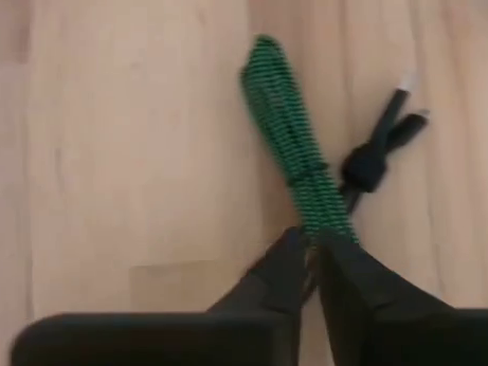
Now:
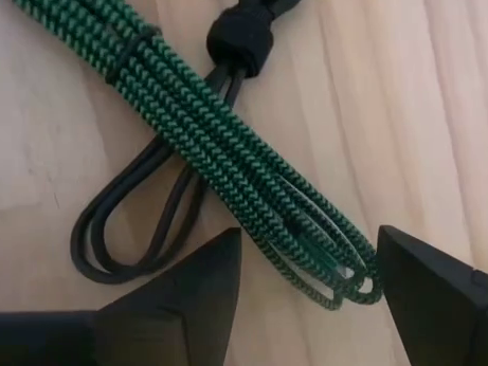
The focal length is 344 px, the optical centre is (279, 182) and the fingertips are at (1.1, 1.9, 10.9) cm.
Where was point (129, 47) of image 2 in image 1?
[308, 169]
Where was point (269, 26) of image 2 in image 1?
[383, 160]
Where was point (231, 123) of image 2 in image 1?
[345, 227]
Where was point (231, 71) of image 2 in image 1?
[355, 188]
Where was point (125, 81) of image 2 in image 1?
[297, 188]
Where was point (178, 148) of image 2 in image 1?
[311, 239]
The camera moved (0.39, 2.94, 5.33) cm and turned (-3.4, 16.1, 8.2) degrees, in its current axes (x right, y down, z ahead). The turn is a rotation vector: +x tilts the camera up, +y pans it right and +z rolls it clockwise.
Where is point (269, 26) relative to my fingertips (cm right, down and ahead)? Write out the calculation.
In image 1: (383, 160)
Lens distortion: small
Without the rotation = (383, 160) rotated by (3.4, -16.1, -8.2) degrees = (279, 133)
Parallax in y = 133 - 26 = 107 px
Pixels from centre = 133 - 182 = -49 px
Depth = (focal length · move down - pixels from centre · move ahead) / parallax = (344 · 2.94 - (-49) · 5.33) / 107 = (1011.36 - (-261.17)) / 107 = 1272.53 / 107 = 11.9 cm
Right of the camera = (x - centre x) · depth / focal length = (269 - 279) · 11.9 / 344 = -0.3 cm
Down from the camera = (y - centre y) · depth / focal length = (26 - 182) · 11.9 / 344 = -5.4 cm
Offset = (right, down, depth) - fingertips = (-0.3, -5.4, 11.9) - (1.1, 1.9, 10.9) = (-1.4, -7.3, 1.0) cm
If I closed now, would that point be between the fingertips? no
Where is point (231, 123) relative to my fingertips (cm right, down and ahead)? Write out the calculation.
In image 1: (345, 227)
Lens distortion: small
Without the rotation = (345, 227) rotated by (3.4, -16.1, -8.2) degrees = (252, 203)
Parallax in y = 203 - 123 = 80 px
Pixels from centre = 203 - 182 = 21 px
Depth = (focal length · move down - pixels from centre · move ahead) / parallax = (344 · 2.94 - 21 · 5.33) / 80 = (1011.36 - 111.93) / 80 = 899.43 / 80 = 11.2 cm
Right of the camera = (x - centre x) · depth / focal length = (231 - 279) · 11.2 / 344 = -1.6 cm
Down from the camera = (y - centre y) · depth / focal length = (123 - 182) · 11.2 / 344 = -1.9 cm
Offset = (right, down, depth) - fingertips = (-1.6, -1.9, 11.2) - (1.1, 1.9, 10.9) = (-2.7, -3.8, 0.3) cm
If I closed now, would that point be between the fingertips? no
